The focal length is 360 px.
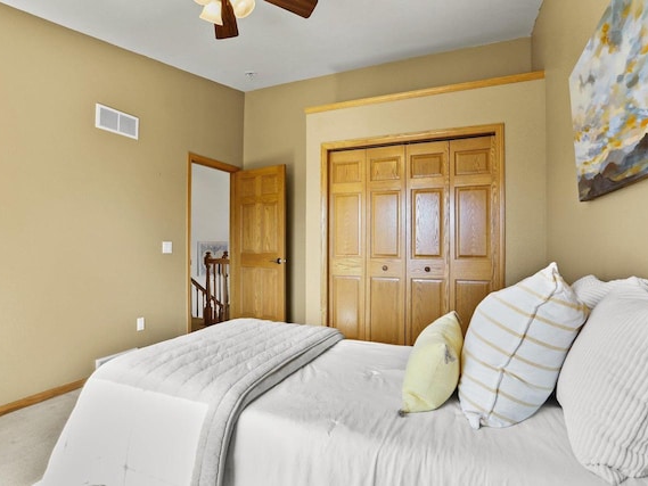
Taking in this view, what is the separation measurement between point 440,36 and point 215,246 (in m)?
4.98

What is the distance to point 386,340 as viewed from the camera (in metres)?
3.34

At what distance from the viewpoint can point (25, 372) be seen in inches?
103

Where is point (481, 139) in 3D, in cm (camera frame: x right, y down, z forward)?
(131, -86, 303)

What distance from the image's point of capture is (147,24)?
2.97m

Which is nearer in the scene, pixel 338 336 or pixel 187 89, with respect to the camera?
pixel 338 336

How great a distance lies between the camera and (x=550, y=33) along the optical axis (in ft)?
8.50

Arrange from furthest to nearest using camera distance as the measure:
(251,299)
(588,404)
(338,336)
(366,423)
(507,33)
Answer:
(251,299)
(507,33)
(338,336)
(366,423)
(588,404)

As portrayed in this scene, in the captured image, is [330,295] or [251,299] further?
[251,299]

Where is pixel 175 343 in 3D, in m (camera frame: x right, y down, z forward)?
(-0.73, 0.49, 1.77)

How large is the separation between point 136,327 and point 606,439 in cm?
352

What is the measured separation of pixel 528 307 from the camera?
42.6 inches

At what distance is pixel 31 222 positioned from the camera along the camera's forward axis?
265 centimetres

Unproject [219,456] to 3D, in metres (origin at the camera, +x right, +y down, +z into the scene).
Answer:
(-0.33, 0.67, 1.12)

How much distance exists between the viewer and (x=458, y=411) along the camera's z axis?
119 centimetres

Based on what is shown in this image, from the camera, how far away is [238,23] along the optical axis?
3.10m

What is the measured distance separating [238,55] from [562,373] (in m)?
3.76

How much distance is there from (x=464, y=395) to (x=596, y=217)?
117 centimetres

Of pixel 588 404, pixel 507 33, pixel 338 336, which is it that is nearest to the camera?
pixel 588 404

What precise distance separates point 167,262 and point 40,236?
1.14 m

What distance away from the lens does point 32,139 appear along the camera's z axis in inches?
104

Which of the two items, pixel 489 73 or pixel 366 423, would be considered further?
pixel 489 73

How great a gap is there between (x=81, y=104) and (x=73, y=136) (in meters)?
0.28
